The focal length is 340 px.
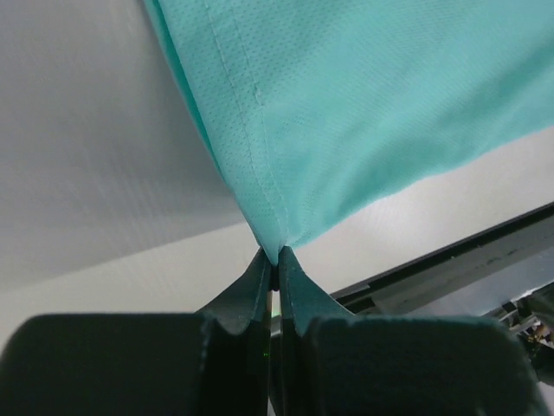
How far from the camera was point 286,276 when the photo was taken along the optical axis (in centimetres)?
10.4

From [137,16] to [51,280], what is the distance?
11.4 centimetres

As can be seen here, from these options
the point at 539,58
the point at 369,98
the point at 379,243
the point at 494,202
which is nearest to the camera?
the point at 369,98

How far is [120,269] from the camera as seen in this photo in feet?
0.505

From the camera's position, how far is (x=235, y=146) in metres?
0.122

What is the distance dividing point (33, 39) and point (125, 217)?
2.69 inches

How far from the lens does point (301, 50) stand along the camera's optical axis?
11.1cm

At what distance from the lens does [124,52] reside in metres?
0.089

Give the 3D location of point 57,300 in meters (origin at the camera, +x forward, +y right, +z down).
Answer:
(0.153, -0.100, 0.038)

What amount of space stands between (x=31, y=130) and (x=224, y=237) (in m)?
0.092

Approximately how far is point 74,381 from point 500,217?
0.384m

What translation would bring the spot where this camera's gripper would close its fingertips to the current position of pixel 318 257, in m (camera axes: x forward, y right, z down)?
(0.078, 0.029, 0.011)

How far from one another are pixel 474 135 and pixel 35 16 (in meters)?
0.201

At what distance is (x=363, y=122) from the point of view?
0.151 m

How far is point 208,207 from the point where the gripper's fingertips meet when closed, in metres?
0.035

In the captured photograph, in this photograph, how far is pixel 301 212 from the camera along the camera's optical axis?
6.61 inches

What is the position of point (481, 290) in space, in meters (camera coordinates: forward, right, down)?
(0.573, 0.346, 0.127)

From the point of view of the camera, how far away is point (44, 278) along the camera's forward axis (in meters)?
0.140

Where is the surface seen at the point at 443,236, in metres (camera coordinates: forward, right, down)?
(0.300, 0.147, 0.018)

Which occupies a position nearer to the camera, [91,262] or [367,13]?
[367,13]

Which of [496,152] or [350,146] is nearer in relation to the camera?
[350,146]

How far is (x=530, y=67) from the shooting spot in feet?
0.563

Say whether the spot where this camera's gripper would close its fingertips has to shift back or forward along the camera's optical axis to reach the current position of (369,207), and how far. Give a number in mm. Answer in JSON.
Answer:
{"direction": "forward", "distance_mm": 55}

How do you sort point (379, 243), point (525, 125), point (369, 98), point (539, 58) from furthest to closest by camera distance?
point (379, 243) > point (525, 125) > point (539, 58) > point (369, 98)

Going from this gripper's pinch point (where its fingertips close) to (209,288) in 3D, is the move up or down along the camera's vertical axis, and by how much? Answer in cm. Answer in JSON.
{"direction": "down", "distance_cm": 2.5}

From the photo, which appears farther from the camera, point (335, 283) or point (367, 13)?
point (335, 283)

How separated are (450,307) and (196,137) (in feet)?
1.947
